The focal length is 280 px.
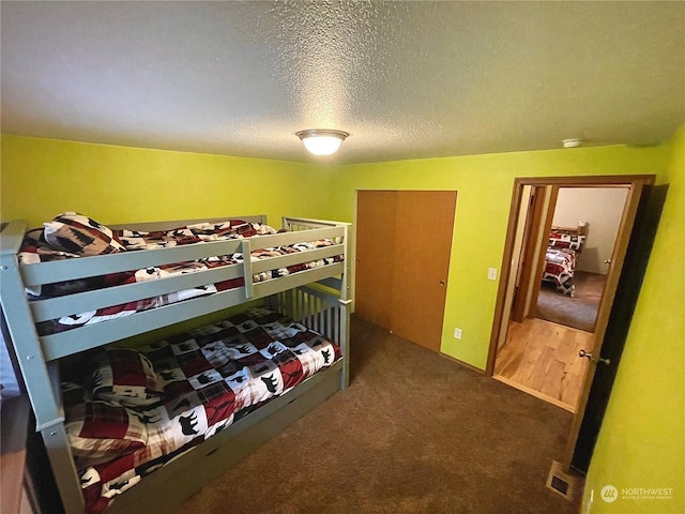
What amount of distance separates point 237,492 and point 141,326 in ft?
4.00

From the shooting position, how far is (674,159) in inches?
56.9

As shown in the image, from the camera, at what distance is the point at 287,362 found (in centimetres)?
209

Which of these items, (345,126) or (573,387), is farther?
(573,387)

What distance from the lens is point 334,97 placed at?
102 centimetres

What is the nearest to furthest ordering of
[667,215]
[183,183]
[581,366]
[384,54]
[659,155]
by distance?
[384,54]
[667,215]
[659,155]
[183,183]
[581,366]

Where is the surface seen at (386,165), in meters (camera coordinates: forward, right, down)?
(3.24, 0.52, -1.07)

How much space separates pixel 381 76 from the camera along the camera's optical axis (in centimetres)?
82

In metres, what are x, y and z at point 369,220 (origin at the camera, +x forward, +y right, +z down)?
(3.60, 0.35, -0.48)

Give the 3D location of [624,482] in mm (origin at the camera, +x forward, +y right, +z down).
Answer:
(1007, 1024, 818)

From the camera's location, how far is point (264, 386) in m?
1.92

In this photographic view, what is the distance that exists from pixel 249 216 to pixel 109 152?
3.98ft

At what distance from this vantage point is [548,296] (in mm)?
4961

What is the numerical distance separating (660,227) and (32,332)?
282 centimetres

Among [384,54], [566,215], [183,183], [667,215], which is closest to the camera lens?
[384,54]

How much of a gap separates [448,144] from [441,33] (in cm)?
156

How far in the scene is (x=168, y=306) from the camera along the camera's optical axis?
1.44 metres

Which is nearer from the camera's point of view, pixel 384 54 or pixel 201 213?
pixel 384 54

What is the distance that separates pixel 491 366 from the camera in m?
2.79

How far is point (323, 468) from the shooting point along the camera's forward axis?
1873mm

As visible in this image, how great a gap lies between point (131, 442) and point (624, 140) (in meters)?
3.29

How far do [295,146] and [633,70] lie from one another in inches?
70.8

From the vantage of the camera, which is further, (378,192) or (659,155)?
(378,192)
